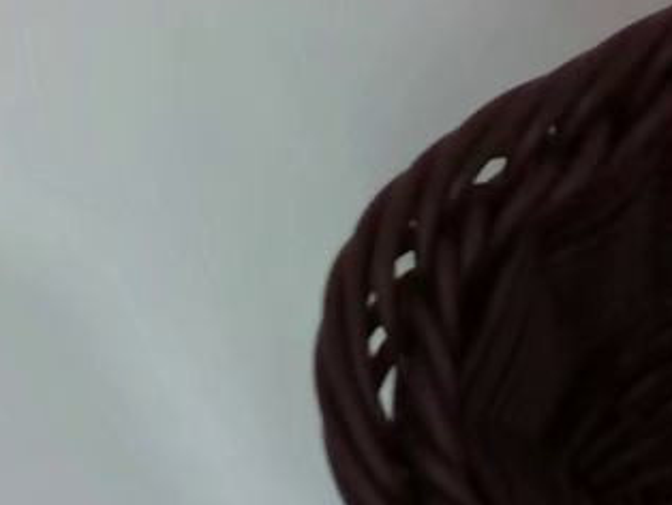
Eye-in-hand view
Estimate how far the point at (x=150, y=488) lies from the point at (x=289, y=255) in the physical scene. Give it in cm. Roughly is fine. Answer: About 6 cm.
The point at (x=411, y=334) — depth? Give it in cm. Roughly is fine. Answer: About 17 cm.
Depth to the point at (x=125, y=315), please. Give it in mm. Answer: About 278 mm.
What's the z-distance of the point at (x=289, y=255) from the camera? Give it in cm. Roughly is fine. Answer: About 27 cm.
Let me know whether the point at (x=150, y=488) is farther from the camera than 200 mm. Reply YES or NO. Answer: YES.
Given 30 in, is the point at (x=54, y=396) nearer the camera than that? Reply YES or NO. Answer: YES.
